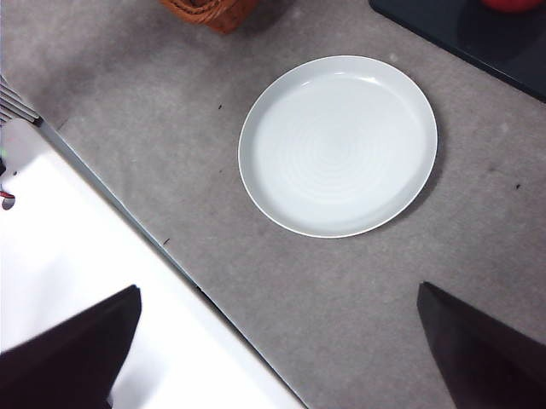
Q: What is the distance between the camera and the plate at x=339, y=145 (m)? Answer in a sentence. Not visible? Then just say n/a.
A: The plate at x=339, y=145 lies at roughly 0.374 m from the camera.
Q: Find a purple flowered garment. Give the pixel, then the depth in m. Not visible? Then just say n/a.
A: n/a
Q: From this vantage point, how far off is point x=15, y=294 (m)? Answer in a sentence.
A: Point x=15, y=294 has a depth from the camera of 0.429 m.
